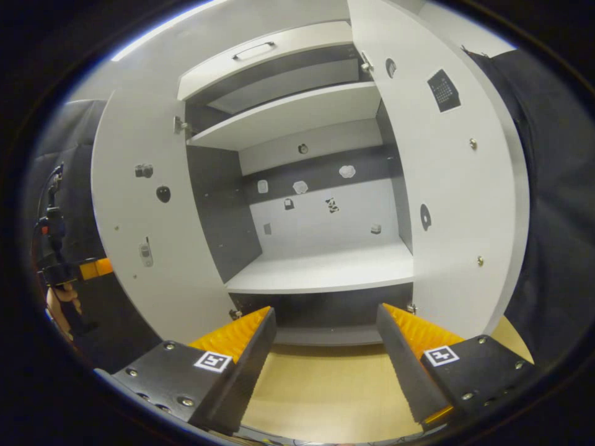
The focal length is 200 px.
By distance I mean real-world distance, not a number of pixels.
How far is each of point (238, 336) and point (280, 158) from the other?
0.557 m

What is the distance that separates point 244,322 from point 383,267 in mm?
338

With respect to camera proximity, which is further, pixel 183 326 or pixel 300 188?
pixel 300 188

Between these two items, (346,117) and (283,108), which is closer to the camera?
(283,108)

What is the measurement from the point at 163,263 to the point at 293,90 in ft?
2.041

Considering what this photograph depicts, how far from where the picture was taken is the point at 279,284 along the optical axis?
1.376 ft

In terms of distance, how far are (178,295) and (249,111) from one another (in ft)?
1.469

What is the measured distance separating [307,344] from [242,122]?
1.965ft

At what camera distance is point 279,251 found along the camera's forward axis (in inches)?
25.25

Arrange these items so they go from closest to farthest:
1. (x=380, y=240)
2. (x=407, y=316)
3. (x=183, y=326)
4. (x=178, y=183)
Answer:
(x=407, y=316), (x=183, y=326), (x=178, y=183), (x=380, y=240)

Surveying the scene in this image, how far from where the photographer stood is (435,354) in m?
0.052

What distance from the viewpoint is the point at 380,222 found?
0.536 m

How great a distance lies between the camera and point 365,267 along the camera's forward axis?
1.310ft

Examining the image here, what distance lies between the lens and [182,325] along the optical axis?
306 mm

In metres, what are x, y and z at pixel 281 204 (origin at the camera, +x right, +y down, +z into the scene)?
(-0.049, -0.065, 0.603)

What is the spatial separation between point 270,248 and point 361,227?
302 millimetres

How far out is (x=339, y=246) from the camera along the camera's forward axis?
567 mm

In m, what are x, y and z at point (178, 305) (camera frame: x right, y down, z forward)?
(-0.249, 0.185, 0.319)

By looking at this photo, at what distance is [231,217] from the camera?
546 millimetres

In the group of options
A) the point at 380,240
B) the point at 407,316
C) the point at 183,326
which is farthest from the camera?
the point at 380,240

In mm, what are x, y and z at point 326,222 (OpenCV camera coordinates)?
(86, -3, 578)

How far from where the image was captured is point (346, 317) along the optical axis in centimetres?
45.3
